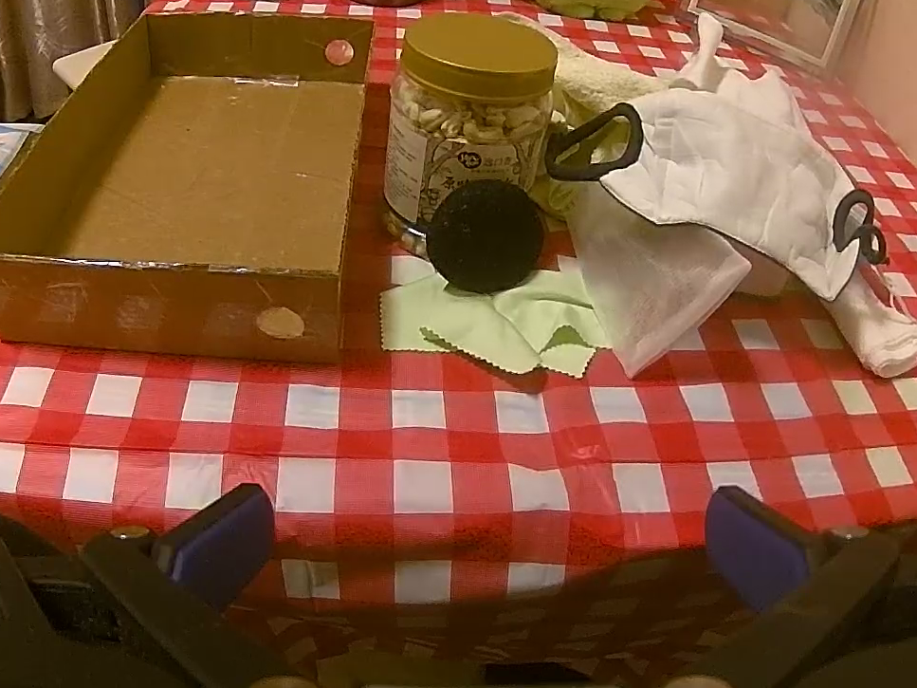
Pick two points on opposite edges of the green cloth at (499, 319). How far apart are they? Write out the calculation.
Actual size ≈ 13.0 cm
Edges: (381, 310), (601, 327)
Size in the image = sqrt((601 - 381)^2 + (327 - 310)^2) = 221 px
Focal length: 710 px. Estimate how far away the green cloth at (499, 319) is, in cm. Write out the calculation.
Distance = focal length * actual size / size in the image = 710 * 13.0 / 221 = 41.8 cm
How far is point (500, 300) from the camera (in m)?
0.424
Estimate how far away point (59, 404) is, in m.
0.321
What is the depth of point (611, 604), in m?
0.351
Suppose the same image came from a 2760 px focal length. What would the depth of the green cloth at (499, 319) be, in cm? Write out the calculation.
Distance = focal length * actual size / size in the image = 2760 * 13.0 / 221 = 162.4 cm
